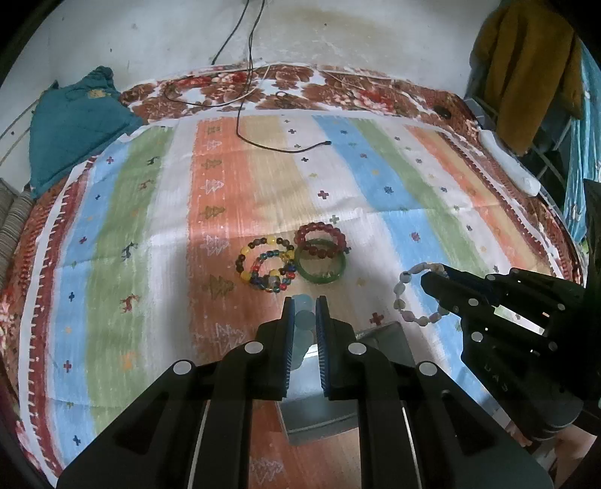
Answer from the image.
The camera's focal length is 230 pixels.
Query: how far the surface at (285, 222) from the surface at (242, 171)
[1] 70 mm
[2] 312 mm
[3] 147 mm
Result: 3
Query: I want to know how far the surface at (470, 157) is from the surface at (183, 328).
[1] 663 mm
[2] 437 mm
[3] 1524 mm
[4] 1005 mm
Result: 4
Query: Where along the depth axis is the surface at (470, 157), counting from the camera?
[1] 2353 mm
[2] 674 mm
[3] 1260 mm
[4] 361 mm
Result: 2
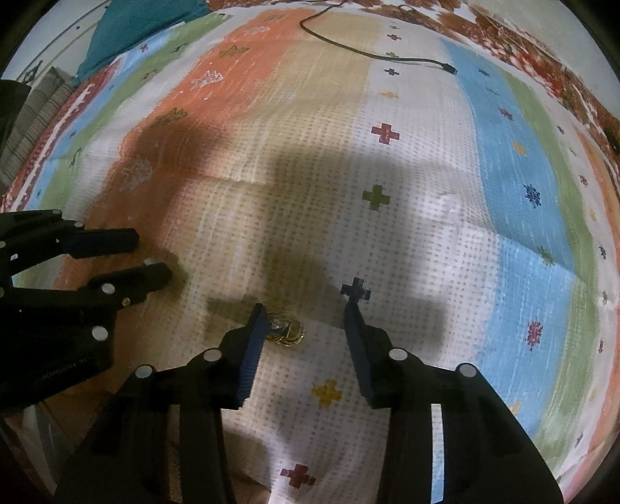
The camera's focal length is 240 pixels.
Query: how far the surface at (458, 253) from the surface at (313, 104)
[1] 341 mm
[2] 151 mm
[3] 101 mm
[4] 227 mm
Result: 2
Query: I want to know how far the surface at (282, 242) is from the surface at (424, 320).
[1] 21 mm
[2] 34 mm
[3] 89 mm
[4] 55 mm
Result: 3
Query: Where along the depth axis is the surface at (309, 343), counting from the camera?
[1] 244 mm
[2] 167 mm
[3] 79 mm
[4] 115 mm
Result: 4
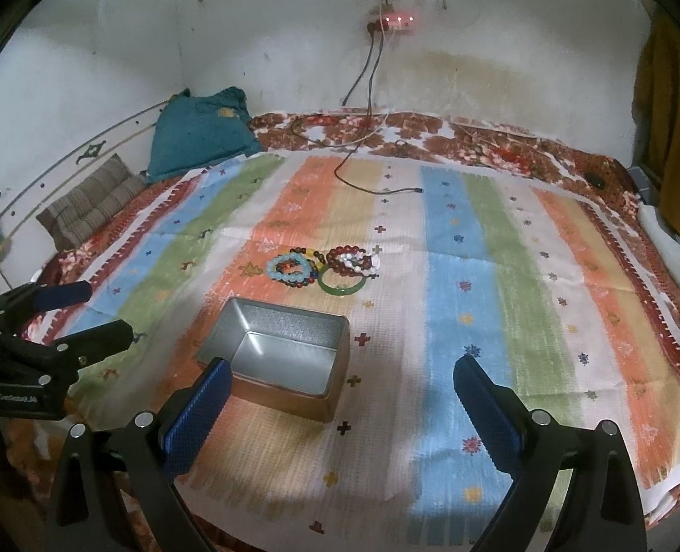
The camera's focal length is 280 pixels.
Query: how far the surface at (430, 148) from the surface at (312, 241)
[1] 567 mm
[2] 1112 mm
Result: 1
Query: I want to know how far the surface at (340, 131) is from the surface at (311, 58).
[1] 379 mm
[2] 768 mm
[3] 1558 mm
Result: 1
Query: Where along the depth axis is the surface at (217, 176), counting from the camera?
[1] 203 mm
[2] 307 mm
[3] 464 mm
[4] 700 mm
Result: 4
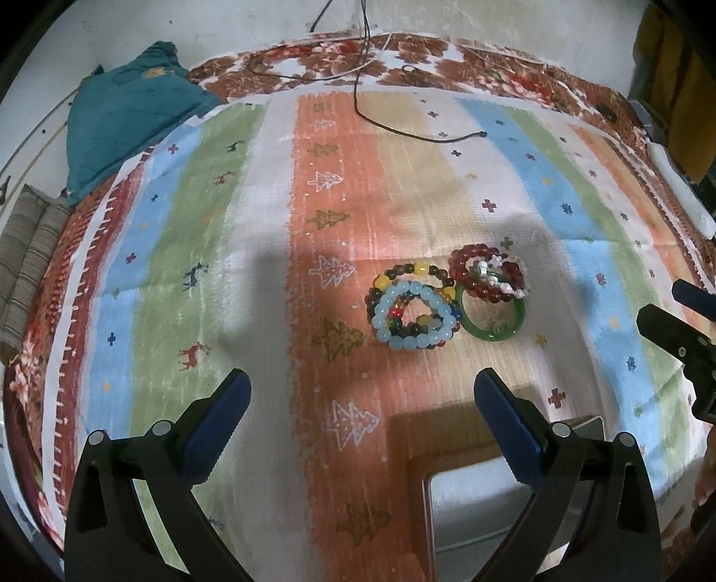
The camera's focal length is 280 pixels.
Query: how far the surface at (588, 376) from the surface at (203, 298)
[1] 1066 mm
[2] 647 mm
[3] 393 mm
Result: 3
Query: I want to know how far the surface at (571, 290) is from the surface at (268, 489).
[1] 352 mm
[2] 582 mm
[3] 1595 mm
[4] 964 mm
Result: 1
Query: Where along the depth axis is the surface at (203, 298), counting from the camera?
[1] 81 mm
[2] 235 mm
[3] 401 mm
[4] 138 mm
Result: 2
